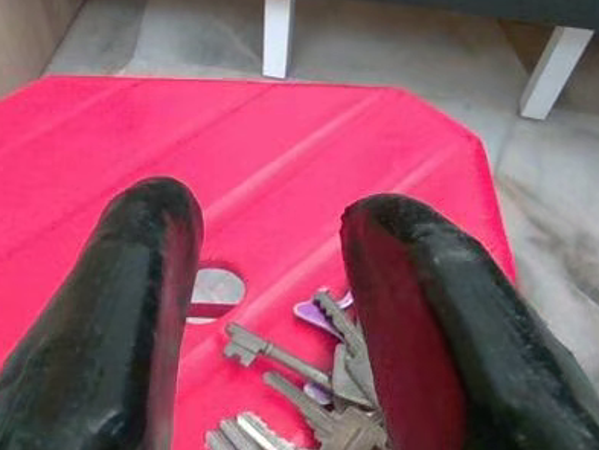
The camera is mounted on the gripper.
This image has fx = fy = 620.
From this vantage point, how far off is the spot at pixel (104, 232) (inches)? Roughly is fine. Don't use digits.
Three inches.
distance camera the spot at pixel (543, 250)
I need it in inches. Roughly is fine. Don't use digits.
Thirty-three inches.
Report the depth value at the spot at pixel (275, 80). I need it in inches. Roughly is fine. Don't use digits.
Thirty-nine inches.
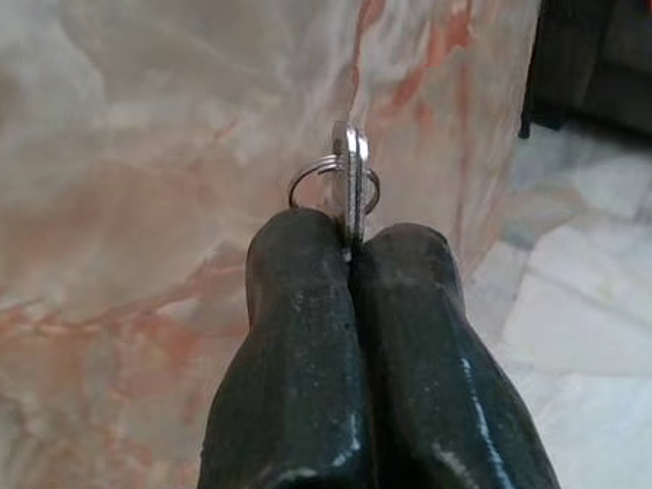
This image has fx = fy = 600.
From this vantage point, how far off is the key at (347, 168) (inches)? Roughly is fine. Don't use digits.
Four inches.
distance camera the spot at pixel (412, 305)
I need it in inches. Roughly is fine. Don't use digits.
Three inches.
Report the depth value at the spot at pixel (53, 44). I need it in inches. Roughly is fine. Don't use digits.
Eight inches.
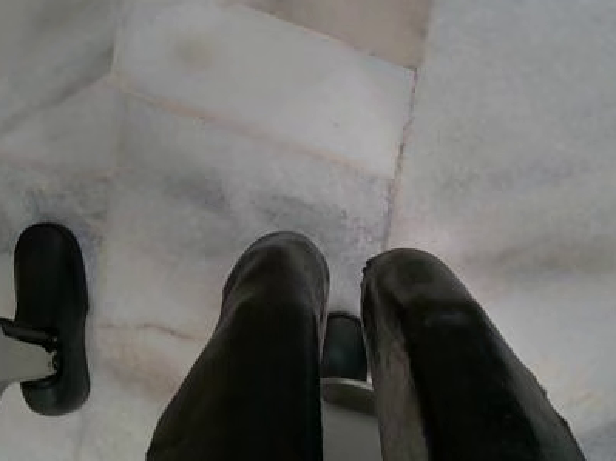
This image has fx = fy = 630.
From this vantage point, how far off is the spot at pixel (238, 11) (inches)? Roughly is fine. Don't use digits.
Twenty-five inches.
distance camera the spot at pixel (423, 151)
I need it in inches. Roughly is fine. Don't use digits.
Twenty-five inches.
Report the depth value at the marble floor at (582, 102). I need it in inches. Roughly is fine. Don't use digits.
Twenty-five inches.
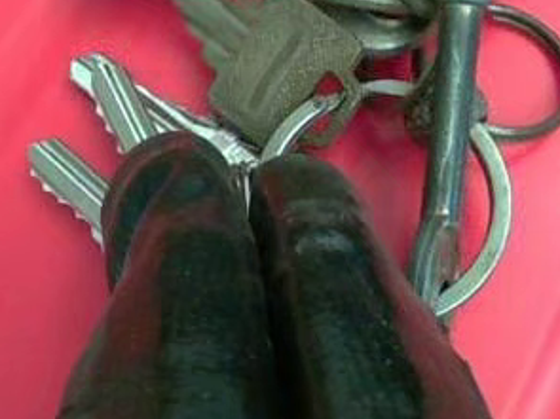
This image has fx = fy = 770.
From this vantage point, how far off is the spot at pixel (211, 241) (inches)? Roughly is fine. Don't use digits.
Three inches.
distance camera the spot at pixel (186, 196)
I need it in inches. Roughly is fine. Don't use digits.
Three inches.
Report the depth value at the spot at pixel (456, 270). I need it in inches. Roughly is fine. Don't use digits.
Four inches.
